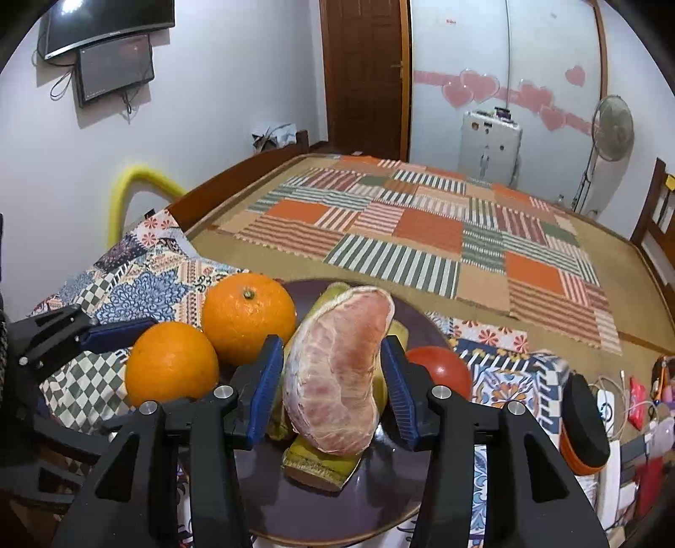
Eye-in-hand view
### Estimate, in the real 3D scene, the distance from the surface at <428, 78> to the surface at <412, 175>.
111.3 cm.

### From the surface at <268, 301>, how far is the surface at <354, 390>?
7.8 cm.

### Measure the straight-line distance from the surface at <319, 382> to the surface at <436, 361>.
6.0 cm.

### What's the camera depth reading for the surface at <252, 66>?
134.7 cm.

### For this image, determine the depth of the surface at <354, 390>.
11.3 cm.

